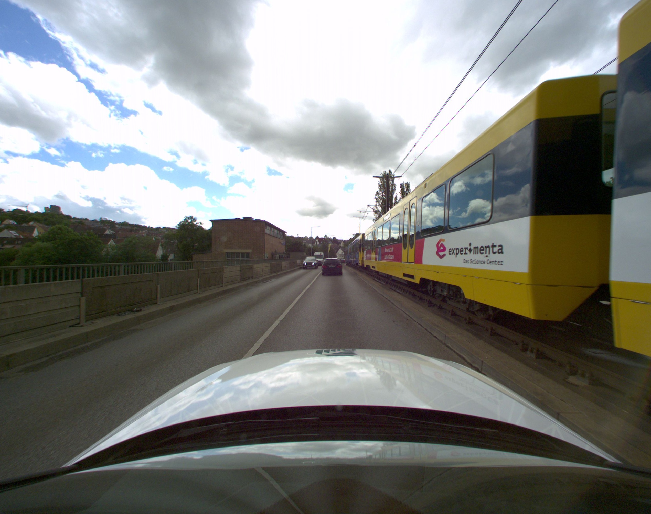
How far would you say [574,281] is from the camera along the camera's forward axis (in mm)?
2441

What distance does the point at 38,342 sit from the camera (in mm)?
4226

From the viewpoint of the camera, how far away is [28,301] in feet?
14.0

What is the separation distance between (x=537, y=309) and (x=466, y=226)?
1783mm

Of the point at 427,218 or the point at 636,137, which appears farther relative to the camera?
the point at 427,218

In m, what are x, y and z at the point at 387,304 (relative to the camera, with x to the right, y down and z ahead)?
(2.00, 1.51, 7.97)

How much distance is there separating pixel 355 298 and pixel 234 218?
155 feet

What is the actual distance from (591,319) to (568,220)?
100 cm

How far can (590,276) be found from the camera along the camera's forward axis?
2286mm

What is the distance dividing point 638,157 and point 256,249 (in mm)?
52208

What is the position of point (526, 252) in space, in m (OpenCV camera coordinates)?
(2.84, -0.07, 3.42)

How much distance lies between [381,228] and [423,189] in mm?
6069

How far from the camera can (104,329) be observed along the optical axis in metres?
5.07

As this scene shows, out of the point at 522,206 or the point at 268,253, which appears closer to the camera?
the point at 522,206

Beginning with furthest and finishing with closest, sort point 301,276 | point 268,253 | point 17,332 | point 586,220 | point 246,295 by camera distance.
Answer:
point 268,253
point 301,276
point 246,295
point 17,332
point 586,220

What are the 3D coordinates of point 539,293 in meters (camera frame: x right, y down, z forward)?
(2.99, 0.51, 3.38)

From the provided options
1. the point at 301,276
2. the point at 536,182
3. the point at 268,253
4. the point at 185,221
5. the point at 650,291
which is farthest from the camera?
the point at 185,221

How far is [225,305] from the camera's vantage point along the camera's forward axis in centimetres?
850

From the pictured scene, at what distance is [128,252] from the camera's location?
260 feet

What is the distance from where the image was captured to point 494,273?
3.69 meters

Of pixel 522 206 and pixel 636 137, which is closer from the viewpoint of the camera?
pixel 636 137

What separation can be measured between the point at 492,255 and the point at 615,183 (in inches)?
70.8

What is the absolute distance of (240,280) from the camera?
13.6 meters
